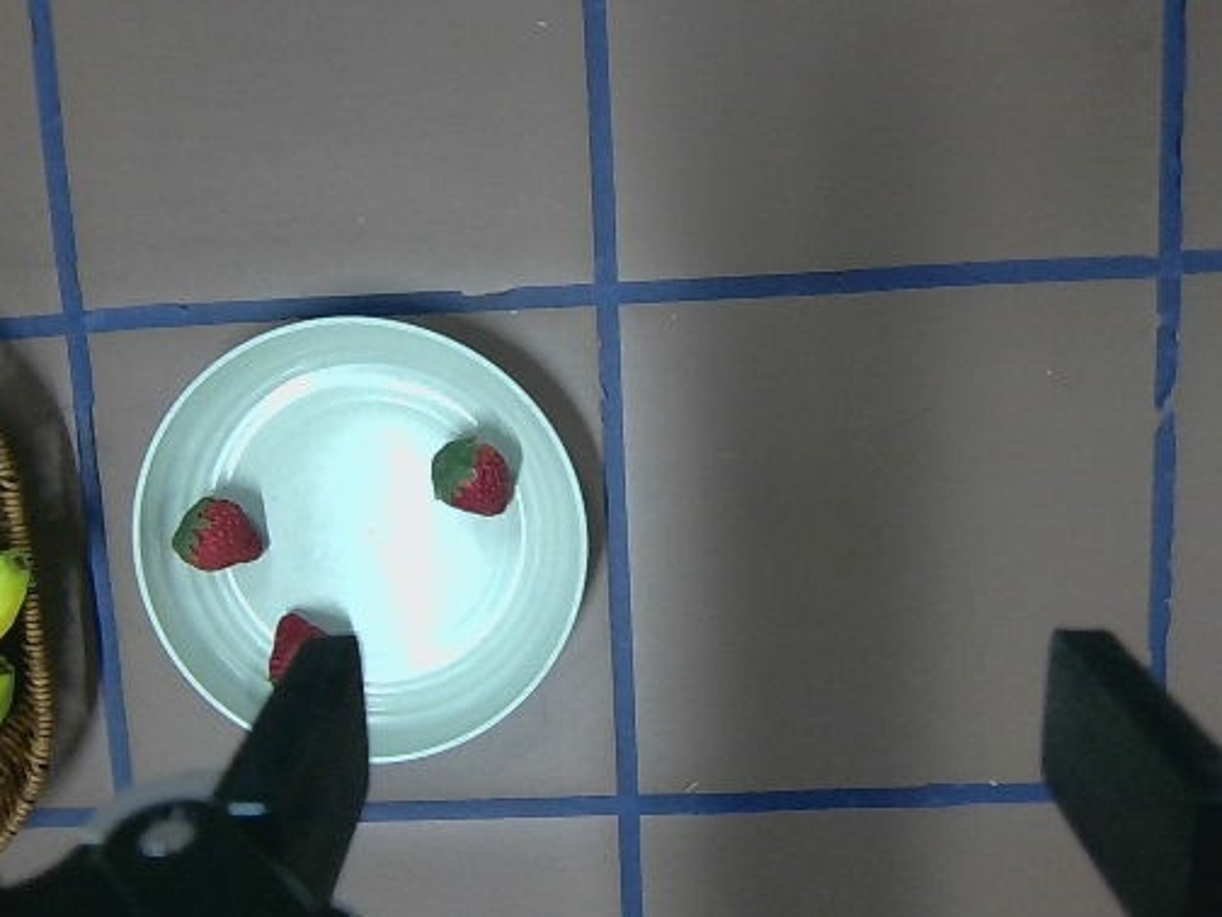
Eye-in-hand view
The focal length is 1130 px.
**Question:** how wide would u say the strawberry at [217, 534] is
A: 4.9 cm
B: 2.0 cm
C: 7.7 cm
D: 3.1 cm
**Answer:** D

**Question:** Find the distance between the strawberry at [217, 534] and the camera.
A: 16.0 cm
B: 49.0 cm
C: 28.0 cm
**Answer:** B

